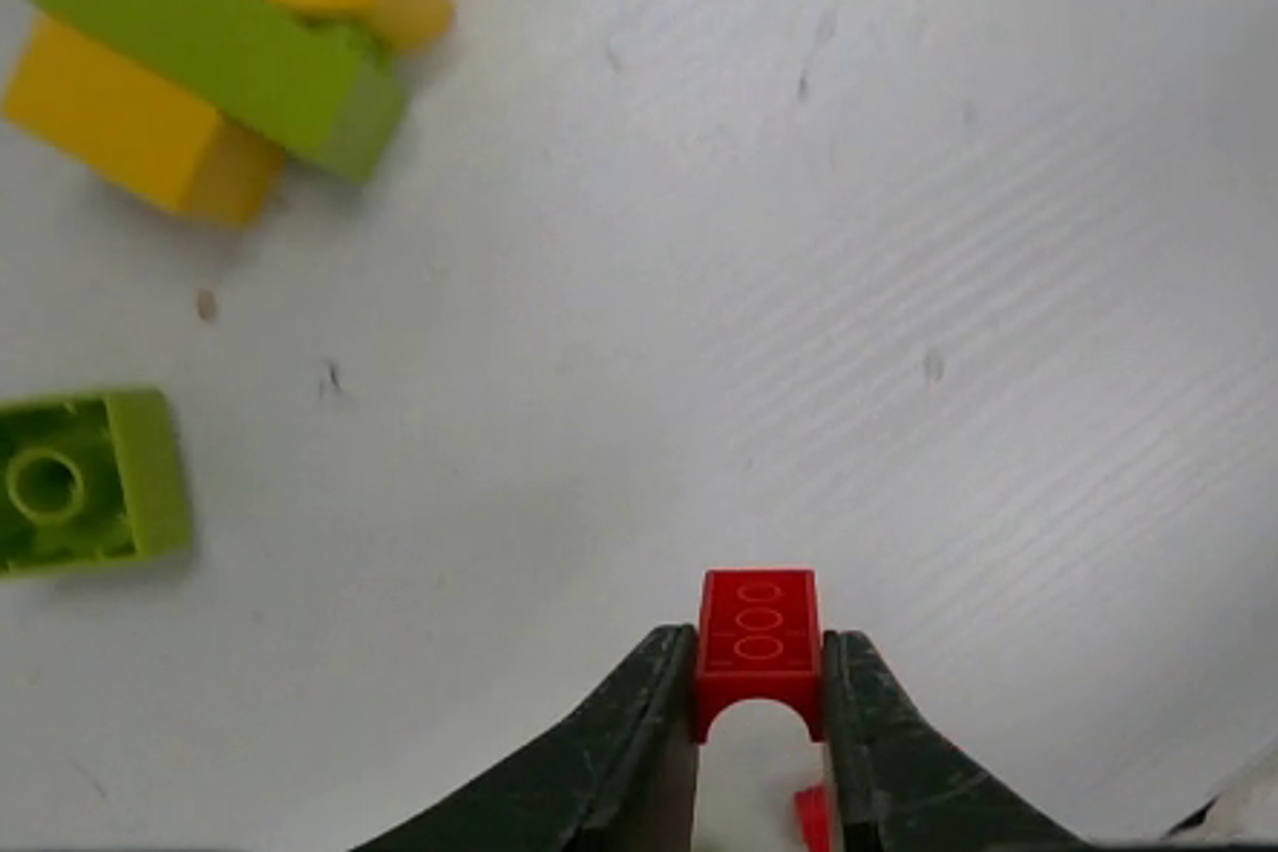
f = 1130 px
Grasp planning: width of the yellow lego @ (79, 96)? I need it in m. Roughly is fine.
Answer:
0.02 meters wide.
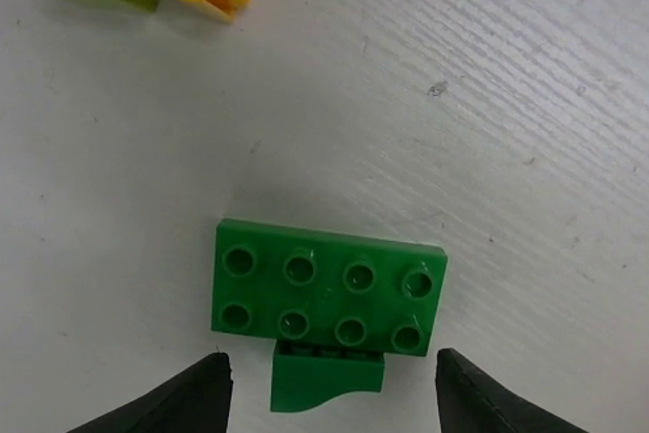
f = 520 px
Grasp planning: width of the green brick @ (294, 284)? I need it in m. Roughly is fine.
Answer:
0.03 meters wide.
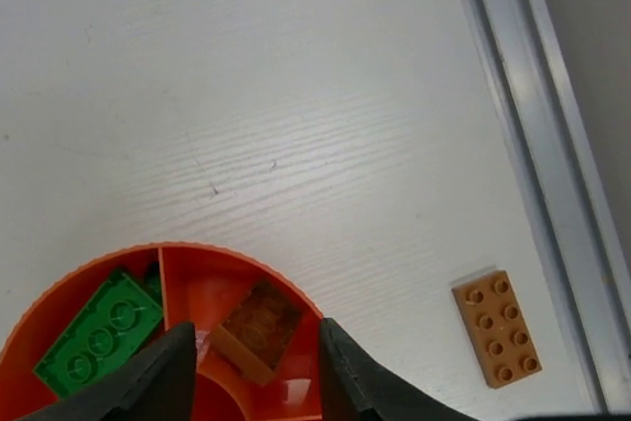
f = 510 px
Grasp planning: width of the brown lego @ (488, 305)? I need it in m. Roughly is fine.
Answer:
0.03 meters wide.
